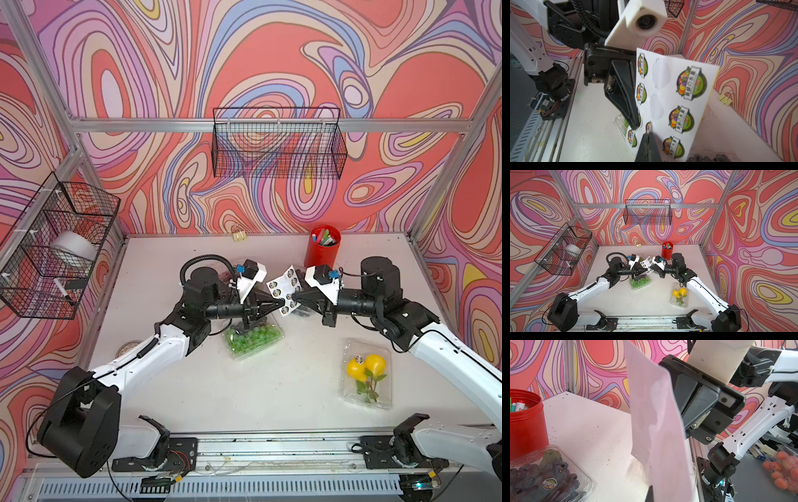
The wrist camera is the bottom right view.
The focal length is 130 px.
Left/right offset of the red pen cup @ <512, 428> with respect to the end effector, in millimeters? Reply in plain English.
To be in line with the red pen cup @ <512, 428>, the fingertips should slide 318 mm left.
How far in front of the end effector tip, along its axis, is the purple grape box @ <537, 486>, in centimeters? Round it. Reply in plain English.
The remaining forward travel before the fingers are even with the purple grape box @ <537, 486> is 11 cm.
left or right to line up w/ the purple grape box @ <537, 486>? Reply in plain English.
With respect to the fingers, the purple grape box @ <537, 486> is located on the left.
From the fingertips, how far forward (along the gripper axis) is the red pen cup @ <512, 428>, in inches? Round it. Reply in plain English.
The approach depth from the fingertips to the red pen cup @ <512, 428> is about 7 in.
